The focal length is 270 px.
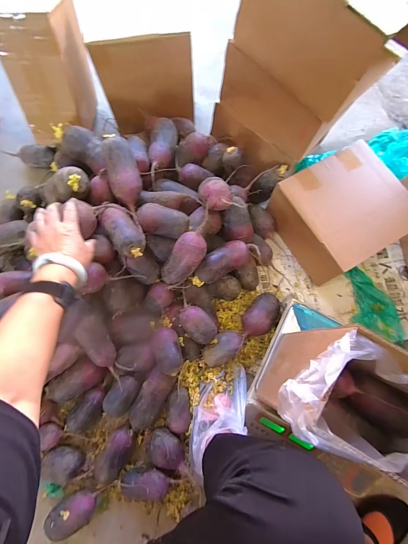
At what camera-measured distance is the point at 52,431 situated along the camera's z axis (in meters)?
0.571

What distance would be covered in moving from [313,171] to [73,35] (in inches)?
25.93

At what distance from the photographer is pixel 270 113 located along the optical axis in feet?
2.010

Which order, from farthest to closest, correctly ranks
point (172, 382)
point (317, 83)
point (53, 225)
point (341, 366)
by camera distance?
point (172, 382), point (317, 83), point (53, 225), point (341, 366)

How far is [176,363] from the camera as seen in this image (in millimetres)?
564

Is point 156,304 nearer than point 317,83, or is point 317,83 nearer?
point 317,83

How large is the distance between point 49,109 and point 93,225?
1.136 feet

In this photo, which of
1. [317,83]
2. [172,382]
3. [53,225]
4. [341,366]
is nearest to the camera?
[341,366]

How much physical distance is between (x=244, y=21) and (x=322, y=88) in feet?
0.609

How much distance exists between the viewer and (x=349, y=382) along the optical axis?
0.484 m

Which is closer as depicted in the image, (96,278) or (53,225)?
(53,225)

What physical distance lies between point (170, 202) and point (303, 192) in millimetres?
309

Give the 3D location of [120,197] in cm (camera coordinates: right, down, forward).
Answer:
(-18.1, -15.7, 58.0)

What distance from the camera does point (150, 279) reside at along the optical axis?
24.33 inches

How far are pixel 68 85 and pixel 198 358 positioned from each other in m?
0.692

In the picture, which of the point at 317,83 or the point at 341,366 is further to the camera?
the point at 317,83

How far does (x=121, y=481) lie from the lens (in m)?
0.549

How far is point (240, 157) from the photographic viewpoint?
2.208ft

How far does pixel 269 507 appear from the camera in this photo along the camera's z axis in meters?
0.242

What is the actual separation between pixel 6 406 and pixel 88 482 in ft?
1.652

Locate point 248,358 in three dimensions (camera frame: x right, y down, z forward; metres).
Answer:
(0.108, 0.213, 0.658)

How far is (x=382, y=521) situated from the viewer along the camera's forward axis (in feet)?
1.747

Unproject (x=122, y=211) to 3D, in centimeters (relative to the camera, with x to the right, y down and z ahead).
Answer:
(-17.1, -12.4, 56.5)
